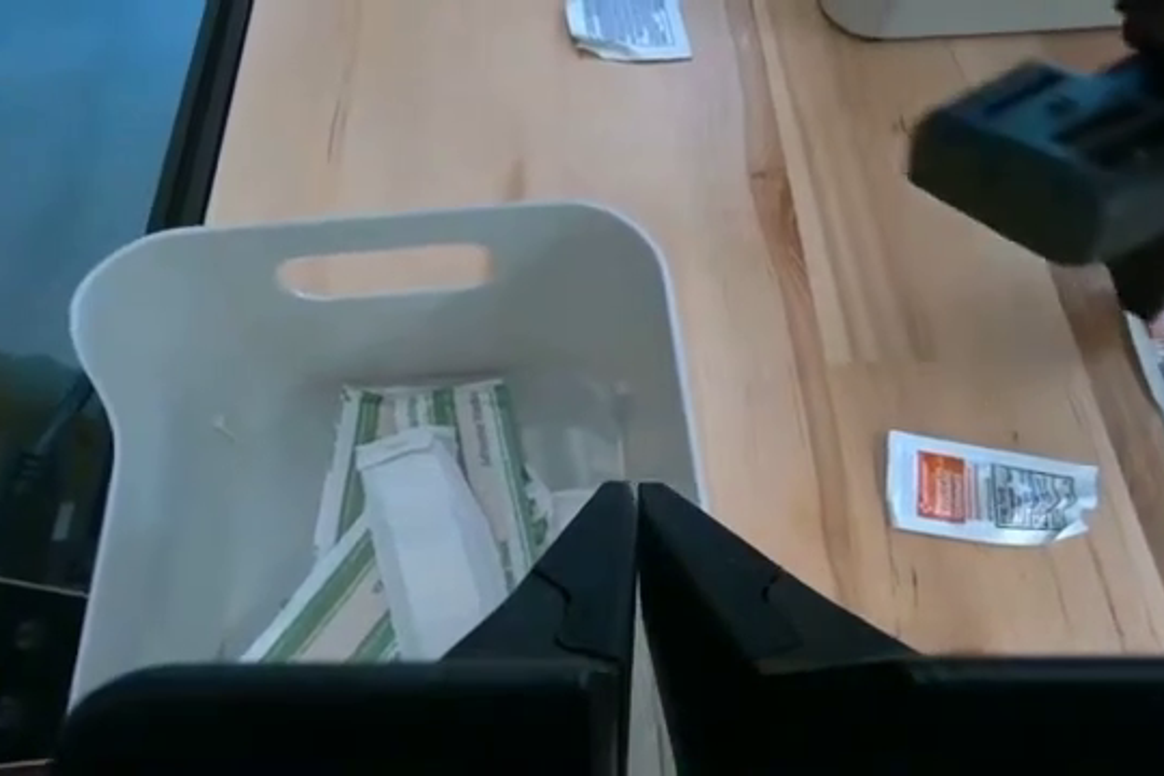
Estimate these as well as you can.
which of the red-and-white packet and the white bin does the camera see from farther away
The red-and-white packet.
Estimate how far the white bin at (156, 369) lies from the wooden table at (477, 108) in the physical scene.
16.8 cm.
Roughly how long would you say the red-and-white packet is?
6.3 cm.
